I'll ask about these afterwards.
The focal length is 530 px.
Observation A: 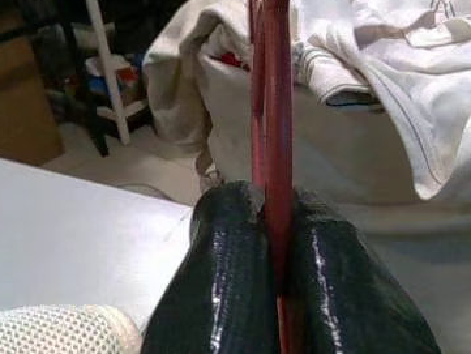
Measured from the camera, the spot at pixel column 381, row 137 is 13 inches away.
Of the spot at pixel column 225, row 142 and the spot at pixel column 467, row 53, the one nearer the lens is the spot at pixel column 467, row 53.
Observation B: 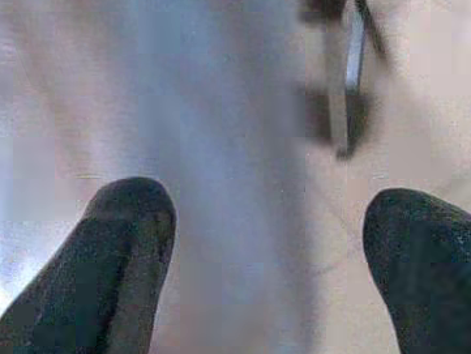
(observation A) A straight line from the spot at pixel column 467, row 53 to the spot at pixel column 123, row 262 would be 9 inches long.
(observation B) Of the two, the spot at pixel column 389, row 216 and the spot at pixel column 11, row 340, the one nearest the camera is the spot at pixel column 11, row 340.
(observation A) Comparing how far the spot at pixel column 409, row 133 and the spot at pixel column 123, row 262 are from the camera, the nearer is the spot at pixel column 123, row 262.
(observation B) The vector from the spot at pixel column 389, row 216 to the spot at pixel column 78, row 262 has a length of 2 inches.
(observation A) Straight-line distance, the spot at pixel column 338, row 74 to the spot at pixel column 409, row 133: 2 inches.
